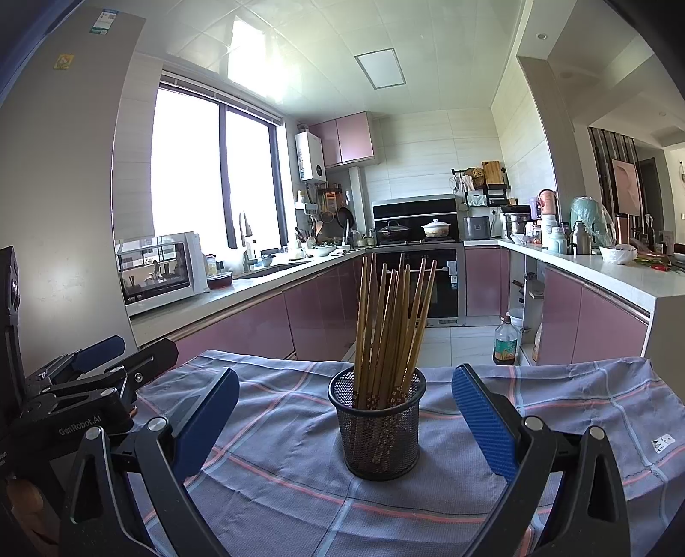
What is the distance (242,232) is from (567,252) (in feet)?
6.40

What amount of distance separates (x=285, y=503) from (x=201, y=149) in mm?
1986

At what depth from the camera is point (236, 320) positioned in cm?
88.9

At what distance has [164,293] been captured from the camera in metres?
0.78

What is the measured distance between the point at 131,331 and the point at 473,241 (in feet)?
7.85

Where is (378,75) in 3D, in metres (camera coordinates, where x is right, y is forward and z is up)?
(0.282, 1.604, 1.849)

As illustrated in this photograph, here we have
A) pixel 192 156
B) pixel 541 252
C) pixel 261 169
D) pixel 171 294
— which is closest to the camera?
pixel 171 294

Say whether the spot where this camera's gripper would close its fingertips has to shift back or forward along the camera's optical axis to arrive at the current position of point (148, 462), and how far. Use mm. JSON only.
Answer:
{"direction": "back", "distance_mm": 84}

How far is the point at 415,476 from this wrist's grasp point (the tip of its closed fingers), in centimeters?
17.5

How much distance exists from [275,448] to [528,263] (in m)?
1.69

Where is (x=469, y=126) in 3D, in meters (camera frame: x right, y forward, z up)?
(1.383, 2.232, 1.889)

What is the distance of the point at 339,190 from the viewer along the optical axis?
2890 millimetres

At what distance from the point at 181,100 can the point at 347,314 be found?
6.753ft

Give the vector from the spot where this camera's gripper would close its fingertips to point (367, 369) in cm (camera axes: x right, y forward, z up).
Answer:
(2.3, 13.1, -3.7)

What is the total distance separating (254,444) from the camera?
27.4cm

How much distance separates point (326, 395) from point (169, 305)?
75.8 centimetres

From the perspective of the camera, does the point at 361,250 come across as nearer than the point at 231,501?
No

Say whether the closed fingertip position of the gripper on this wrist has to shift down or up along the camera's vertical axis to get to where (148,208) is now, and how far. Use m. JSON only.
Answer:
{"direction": "up", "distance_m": 0.487}

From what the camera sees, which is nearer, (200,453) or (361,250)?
(200,453)

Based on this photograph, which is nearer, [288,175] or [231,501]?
[231,501]

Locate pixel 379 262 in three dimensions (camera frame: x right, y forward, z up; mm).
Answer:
(330, 2456, 327)

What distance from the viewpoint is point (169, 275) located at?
79.1 cm

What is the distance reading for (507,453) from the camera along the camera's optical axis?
6.0cm

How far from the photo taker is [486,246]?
6.649 feet

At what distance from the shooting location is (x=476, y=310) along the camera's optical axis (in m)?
2.23

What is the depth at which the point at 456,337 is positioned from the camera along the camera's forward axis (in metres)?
2.12

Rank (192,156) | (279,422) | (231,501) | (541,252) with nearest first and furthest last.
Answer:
1. (231,501)
2. (279,422)
3. (541,252)
4. (192,156)
